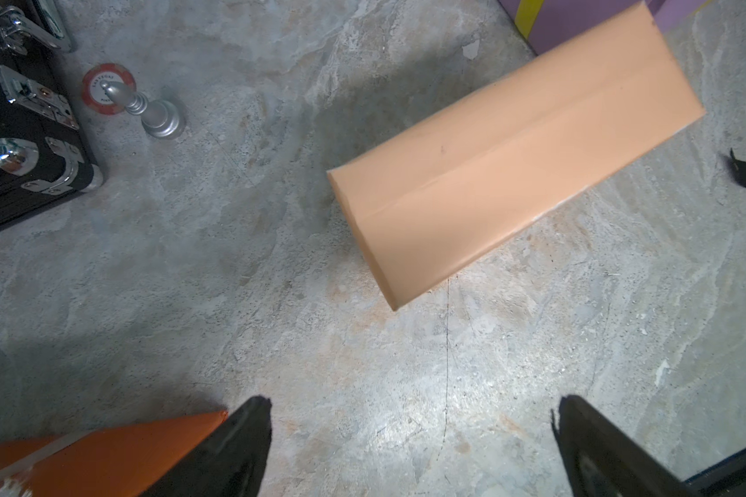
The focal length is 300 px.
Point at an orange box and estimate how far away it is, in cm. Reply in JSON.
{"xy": [459, 183], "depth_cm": 12.5}
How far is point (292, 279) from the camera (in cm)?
23.8
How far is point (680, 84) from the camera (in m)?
0.135
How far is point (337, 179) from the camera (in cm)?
12.2
